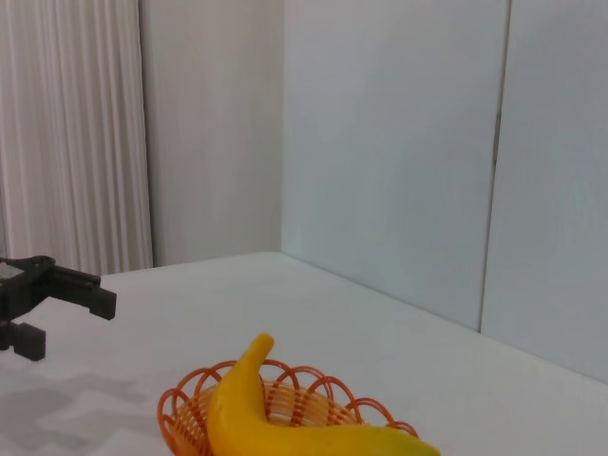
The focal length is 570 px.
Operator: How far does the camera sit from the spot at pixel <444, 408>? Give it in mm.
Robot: I'd estimate 447 millimeters.
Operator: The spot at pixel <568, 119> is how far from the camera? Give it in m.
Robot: The spot at pixel <568, 119> sits about 0.490 meters away.
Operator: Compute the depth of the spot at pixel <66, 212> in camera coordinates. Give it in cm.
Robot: It's about 144.4 centimeters away.
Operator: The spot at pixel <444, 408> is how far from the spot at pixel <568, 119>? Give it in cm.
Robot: Around 26.2 centimeters, point to point.
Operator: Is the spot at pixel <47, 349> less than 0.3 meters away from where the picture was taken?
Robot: No.
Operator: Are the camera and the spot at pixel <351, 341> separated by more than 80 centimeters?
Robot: No.
